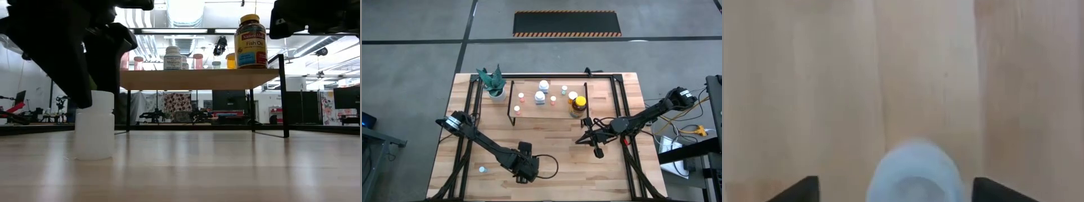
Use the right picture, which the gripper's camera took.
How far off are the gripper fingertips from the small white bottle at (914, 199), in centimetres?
About 2.0 cm from the small white bottle at (914, 199).

